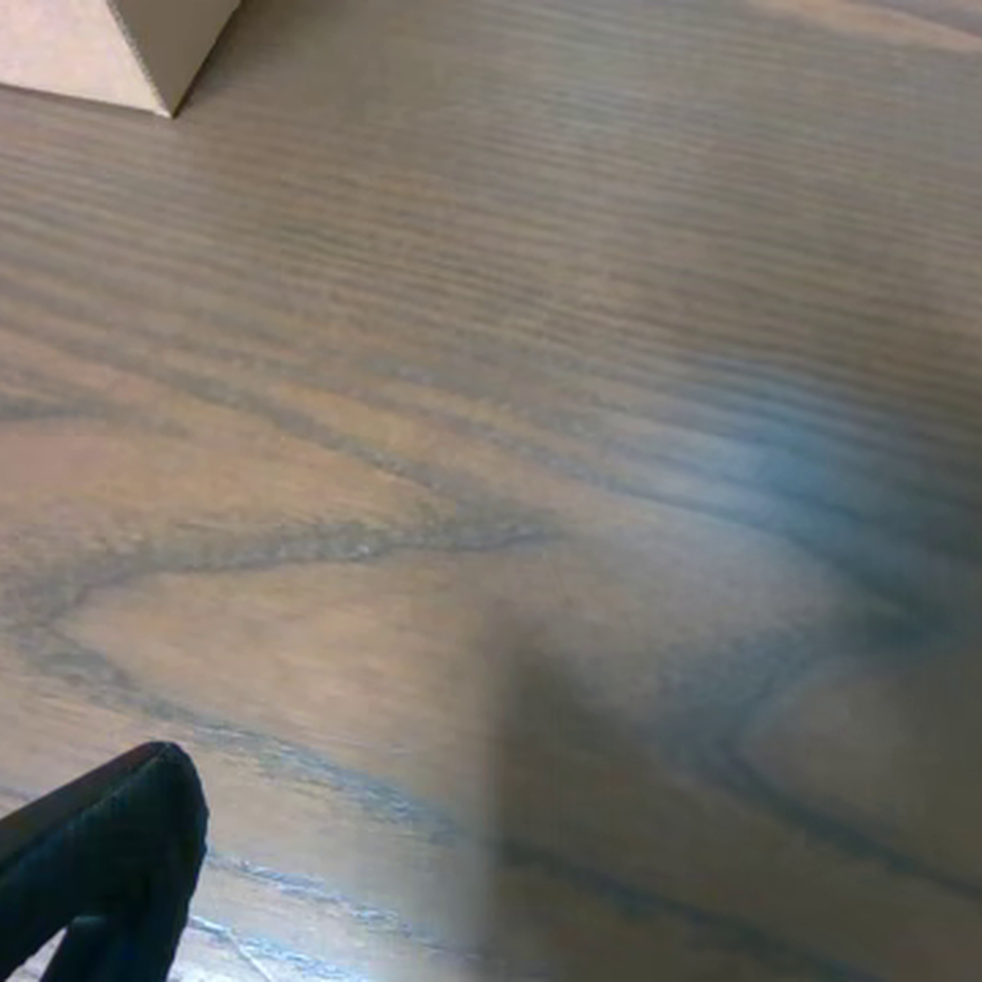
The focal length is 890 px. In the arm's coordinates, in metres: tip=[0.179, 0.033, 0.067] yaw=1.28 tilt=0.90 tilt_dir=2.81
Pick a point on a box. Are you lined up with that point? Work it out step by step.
Box: at (88, 50)
Where the gripper would land, going straight down: (602, 863)
Gap right in the image ≈ -0.133 m
Gap up in the image ≈ 0.186 m
Image right, in the arm's axes = (cos(yaw), sin(yaw)) = (cos(1.28), sin(1.28)) = (0.287, 0.958)
Image up, in the arm's axes = (-sin(yaw), cos(yaw)) = (-0.958, 0.287)
Move = gap right × image right + gap up × image up = -0.133 × (0.287, 0.958) + 0.186 × (-0.958, 0.287) = (-0.216, -0.074) m
Target = tip + move = (0.179, 0.033) + (-0.216, -0.074) = (-0.037, -0.041) m
Length of the move = √((-0.216)² + (-0.074)²) = 0.228 m
Lined up (within 0.02 m)? 0.228 ≥ 0.02, so no
